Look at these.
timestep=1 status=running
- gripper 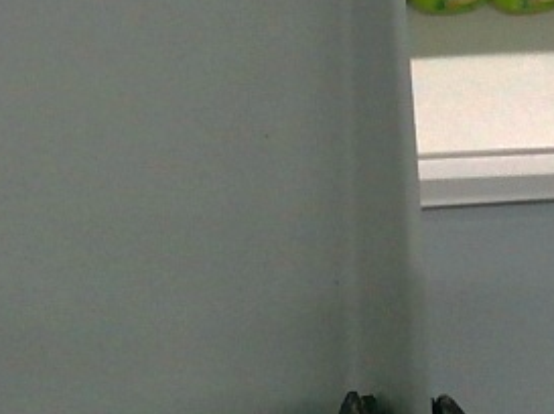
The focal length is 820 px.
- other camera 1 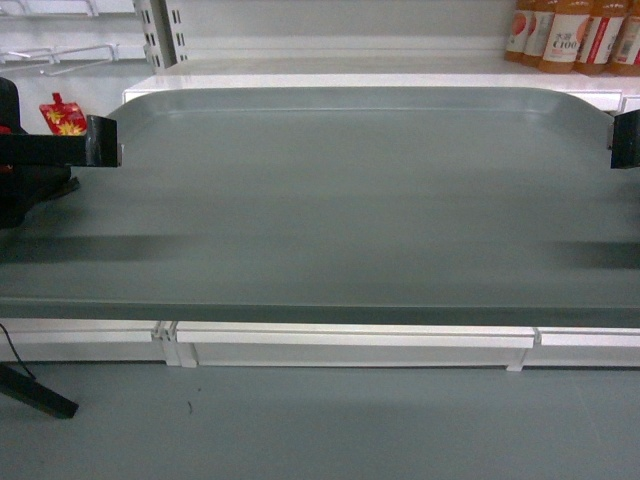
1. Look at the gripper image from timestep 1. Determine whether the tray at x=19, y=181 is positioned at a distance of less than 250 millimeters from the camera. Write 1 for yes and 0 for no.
1
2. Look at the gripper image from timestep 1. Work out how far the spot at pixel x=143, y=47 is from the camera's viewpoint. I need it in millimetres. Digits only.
140
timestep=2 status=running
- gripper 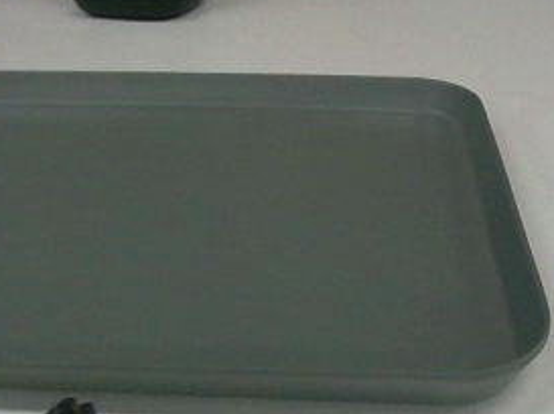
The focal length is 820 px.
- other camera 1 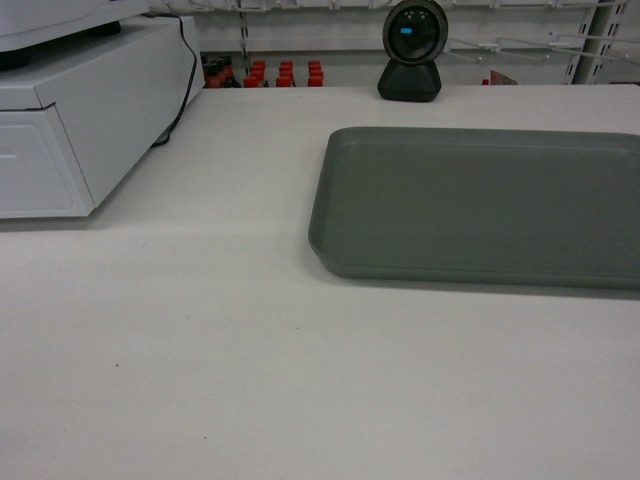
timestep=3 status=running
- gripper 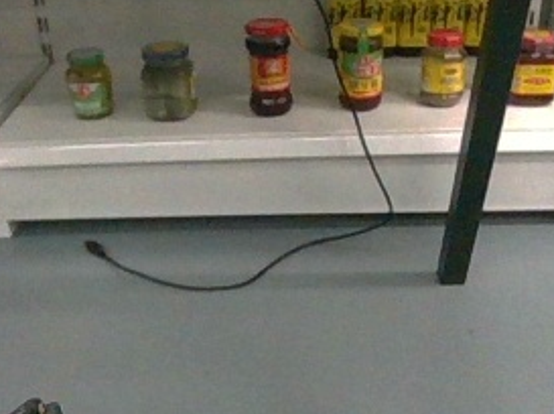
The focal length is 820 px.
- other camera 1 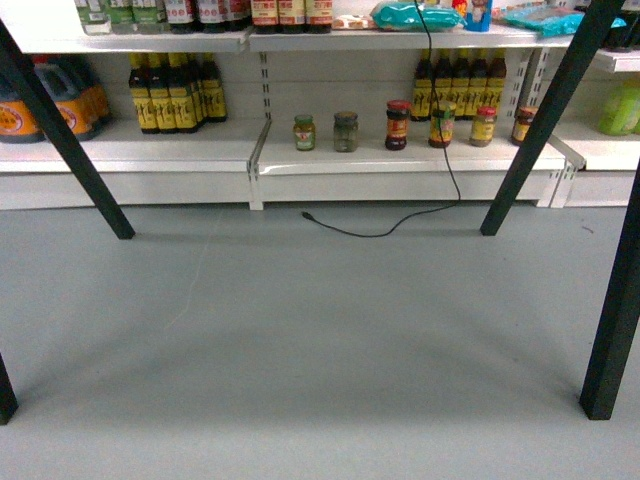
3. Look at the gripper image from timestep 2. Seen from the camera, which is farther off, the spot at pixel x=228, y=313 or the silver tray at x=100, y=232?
silver tray at x=100, y=232
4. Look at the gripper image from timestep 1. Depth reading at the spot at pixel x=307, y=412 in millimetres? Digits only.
105
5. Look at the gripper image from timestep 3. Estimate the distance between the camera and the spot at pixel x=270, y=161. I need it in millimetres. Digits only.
1211
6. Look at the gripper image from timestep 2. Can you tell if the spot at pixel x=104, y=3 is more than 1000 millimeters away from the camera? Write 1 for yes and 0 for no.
0
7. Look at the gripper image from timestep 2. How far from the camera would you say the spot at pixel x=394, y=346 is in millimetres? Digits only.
277
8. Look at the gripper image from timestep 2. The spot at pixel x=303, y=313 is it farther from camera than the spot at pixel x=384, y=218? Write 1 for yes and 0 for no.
0
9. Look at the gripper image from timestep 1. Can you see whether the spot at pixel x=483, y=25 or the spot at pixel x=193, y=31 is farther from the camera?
spot at pixel x=483, y=25
